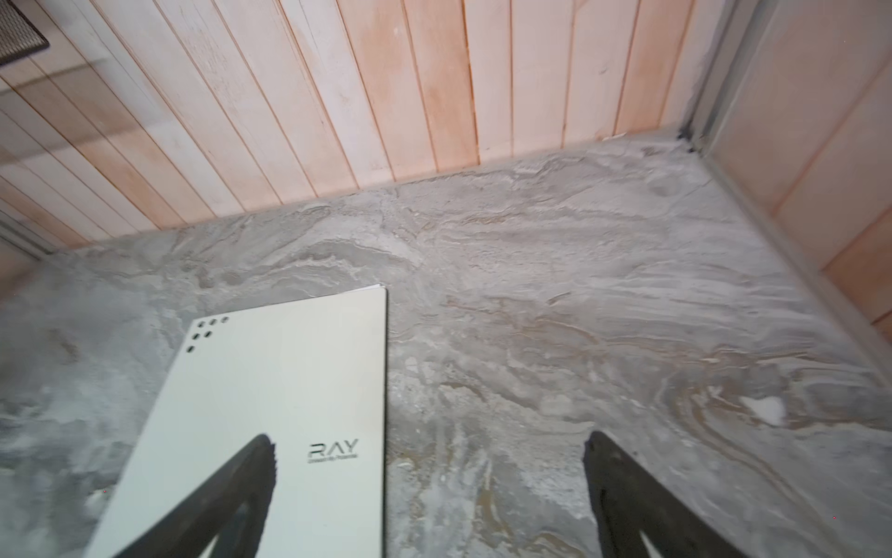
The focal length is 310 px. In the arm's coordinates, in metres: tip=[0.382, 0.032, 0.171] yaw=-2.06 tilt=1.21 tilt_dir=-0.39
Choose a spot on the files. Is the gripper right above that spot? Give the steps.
Files: pixel (375, 294)
Spot straight below the gripper: (482, 517)
Offset right in the image ~ -0.095 m
Offset up in the image ~ 0.194 m
Image right, in the arm's axes = (cos(yaw), sin(yaw)) = (cos(-2.06), sin(-2.06)) = (-0.470, -0.883)
Image up, in the arm's axes = (-sin(yaw), cos(yaw)) = (0.883, -0.470)
Move = offset right * image right + offset up * image up = -0.095 * (-0.470, -0.883) + 0.194 * (0.883, -0.470) = (0.216, -0.007) m
Target = tip + move = (0.382, 0.032) + (0.216, -0.007) = (0.598, 0.025) m
Length of the move = sqrt(0.216**2 + (-0.007)**2) = 0.216 m
Lined up (within 0.02 m)? 0.216 >= 0.02, so no
